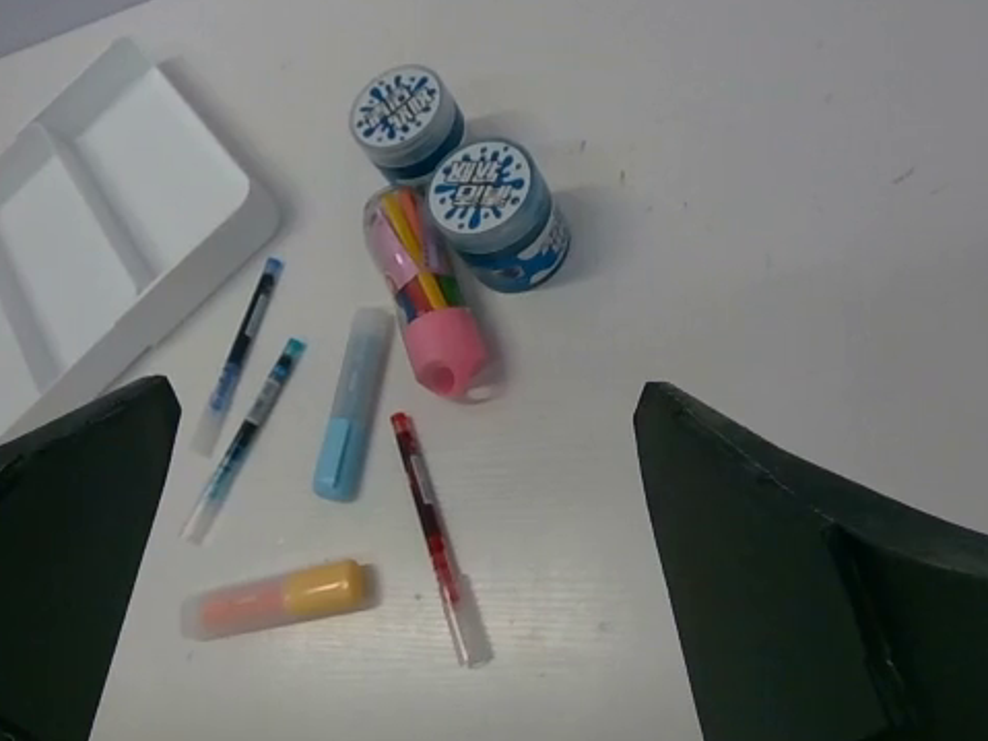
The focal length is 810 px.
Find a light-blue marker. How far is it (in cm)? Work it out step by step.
Position in the image: (215, 492)
Edge pixels: (190, 539), (296, 338)
Size in the image = √((296 - 190)² + (539 - 338)²) = 227 px
Real size ≈ 14.0 cm
Depth = focal length · real size / size in the image = 810 · 14.0 / 227 = 50.0 cm
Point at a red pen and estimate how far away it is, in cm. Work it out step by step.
Position in the image: (452, 585)
Edge pixels: (395, 416), (478, 665)
Size in the image = √((478 - 395)² + (665 - 416)²) = 262 px
Real size ≈ 13.9 cm
Depth = focal length · real size / size in the image = 810 · 13.9 / 262 = 43.0 cm
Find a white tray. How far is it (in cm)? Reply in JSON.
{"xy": [95, 234], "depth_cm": 65.6}
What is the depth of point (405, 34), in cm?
61.2
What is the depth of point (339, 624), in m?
0.438
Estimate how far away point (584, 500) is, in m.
0.414
